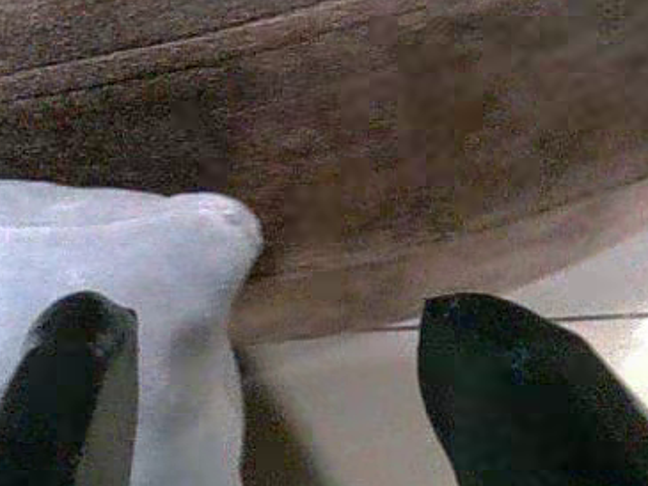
Input: Work out how far the surface at <625, 18> is from the camera's viewpoint. I need it in m.
Output: 0.168 m
Input: I'd like the distance from the camera to the surface at <64, 321>. I need it in m.
Output: 0.089 m
Input: The surface at <535, 68> or the surface at <66, 359>: which one is farther away from the camera?
Output: The surface at <535, 68>
Input: Distance, the surface at <606, 18> to the surface at <192, 256>? I need it in m.
Output: 0.104 m
